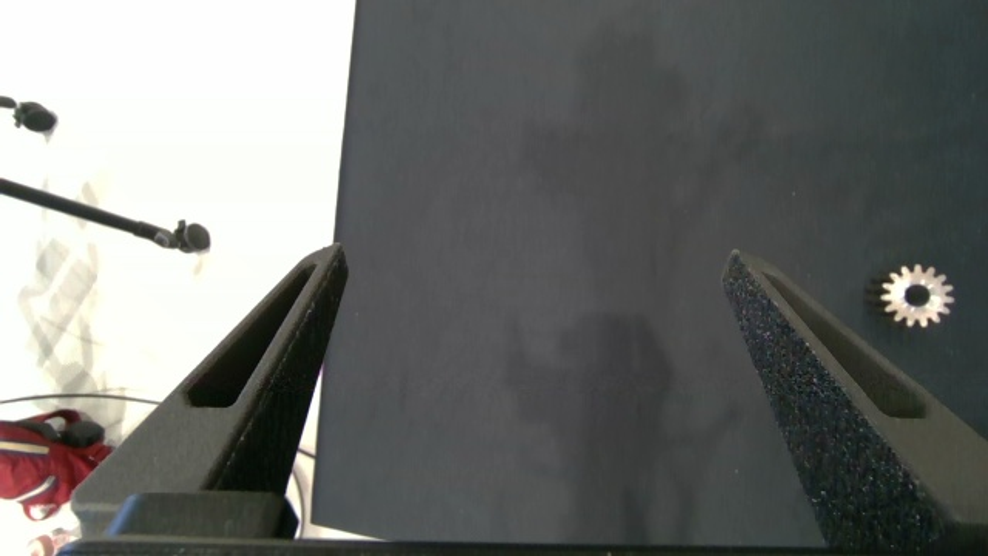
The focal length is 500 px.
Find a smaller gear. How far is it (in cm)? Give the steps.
Position in the image: (917, 300)
Opposite edges: (917, 264), (917, 322)
Size in pixels = 322 - 264 = 58 px
Actual size ≈ 3.9 cm
Distance from the camera = focal length · actual size / size in pixels = 500 · 3.9 / 58 = 33.6 cm
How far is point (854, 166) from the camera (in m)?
0.369
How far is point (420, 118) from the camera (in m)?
0.448
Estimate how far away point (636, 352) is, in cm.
40.0
